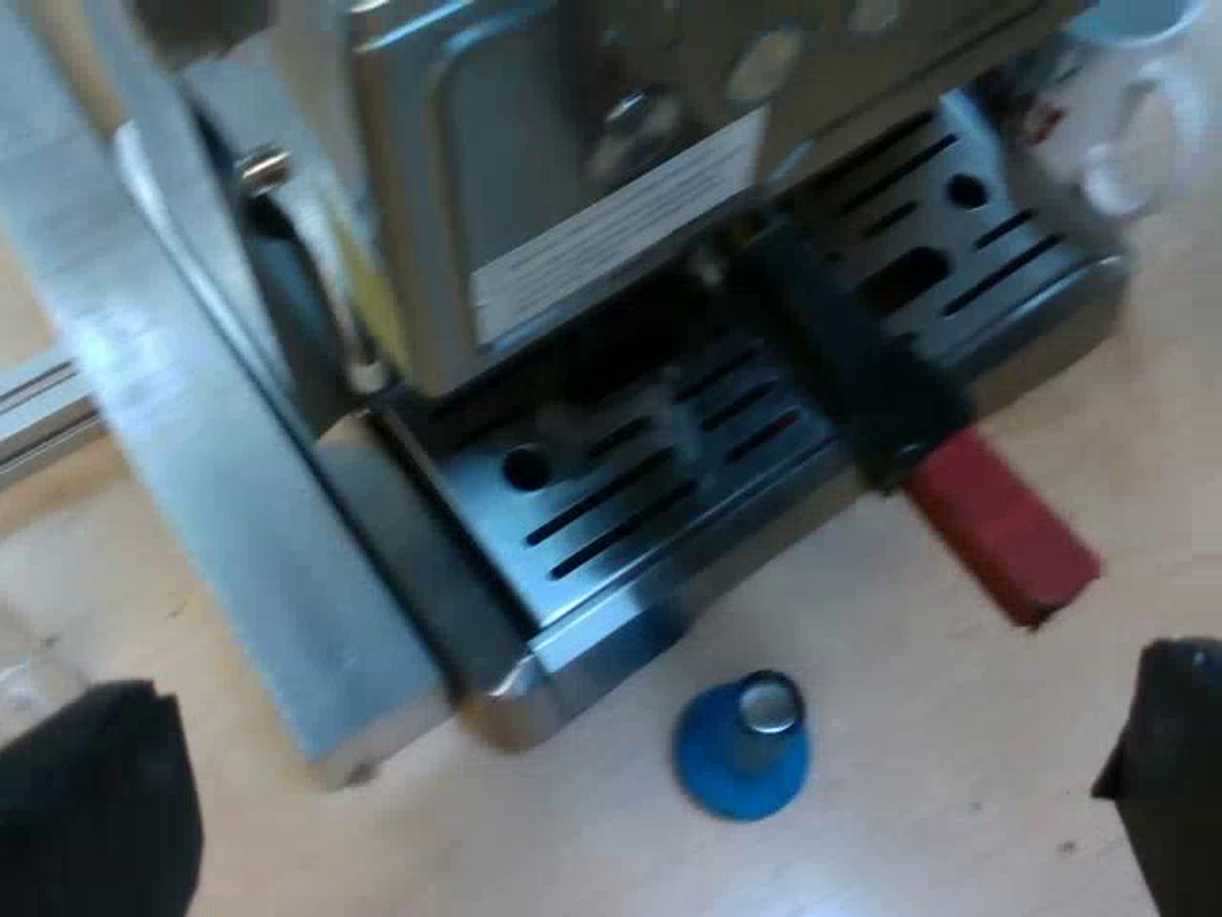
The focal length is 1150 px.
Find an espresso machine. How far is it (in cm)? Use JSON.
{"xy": [571, 170], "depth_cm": 21.0}
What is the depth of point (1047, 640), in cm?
46.5
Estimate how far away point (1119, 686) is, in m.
0.457
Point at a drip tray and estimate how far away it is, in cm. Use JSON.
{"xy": [611, 518], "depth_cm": 42.0}
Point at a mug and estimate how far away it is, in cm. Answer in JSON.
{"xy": [1085, 107], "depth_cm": 50.7}
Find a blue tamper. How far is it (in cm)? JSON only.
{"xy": [745, 746], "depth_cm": 38.6}
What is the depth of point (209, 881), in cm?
41.8
